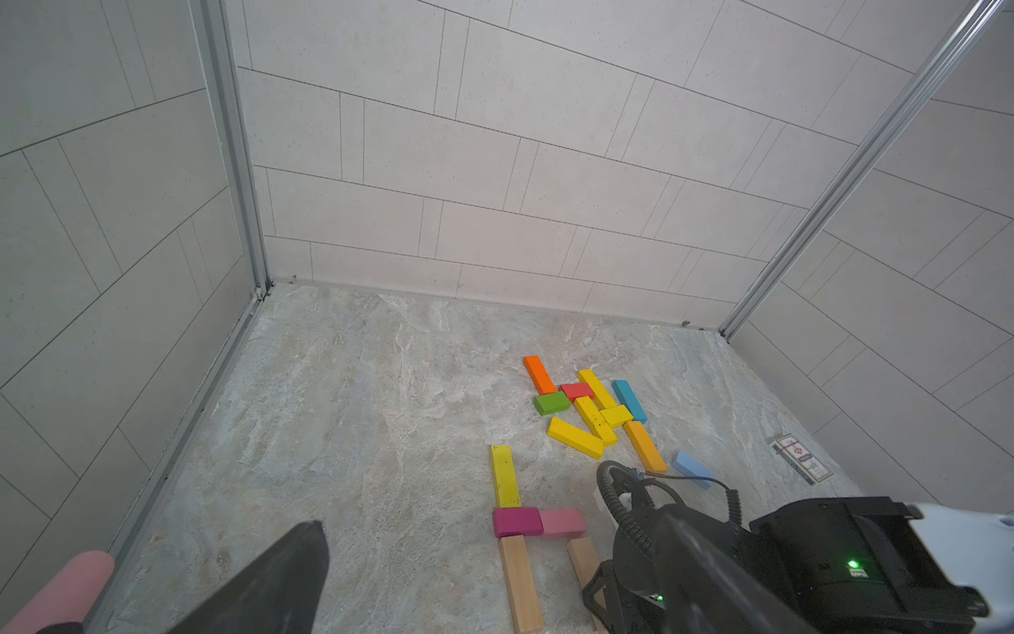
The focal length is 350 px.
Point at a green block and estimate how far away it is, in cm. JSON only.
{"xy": [551, 403], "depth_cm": 59.0}
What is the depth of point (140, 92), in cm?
38.1
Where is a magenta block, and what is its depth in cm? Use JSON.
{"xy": [512, 520], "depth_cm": 43.6}
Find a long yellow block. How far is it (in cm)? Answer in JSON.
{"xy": [586, 408], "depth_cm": 59.7}
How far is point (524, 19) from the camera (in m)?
0.522
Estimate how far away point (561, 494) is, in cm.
49.0
